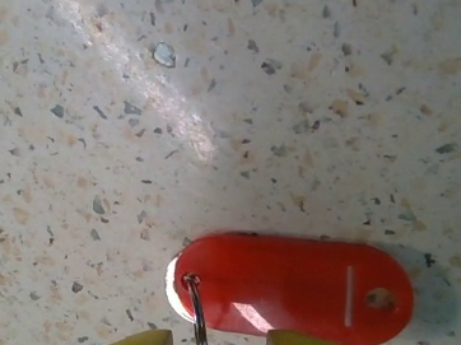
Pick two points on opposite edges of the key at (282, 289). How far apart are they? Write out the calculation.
True size ~ 5.3 cm
Opposite edges: (169, 297), (410, 282)
Apparent size = sqrt((410 - 169)**2 + (297 - 282)**2) = 241 px
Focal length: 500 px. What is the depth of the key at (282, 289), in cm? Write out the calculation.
Depth = focal length * true size / apparent size = 500 * 5.3 / 241 = 11.0 cm
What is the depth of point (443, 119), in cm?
8.5
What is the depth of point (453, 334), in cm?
9.8
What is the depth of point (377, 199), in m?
0.093
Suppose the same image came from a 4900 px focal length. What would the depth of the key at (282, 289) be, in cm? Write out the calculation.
Depth = focal length * true size / apparent size = 4900 * 5.3 / 241 = 107.8 cm
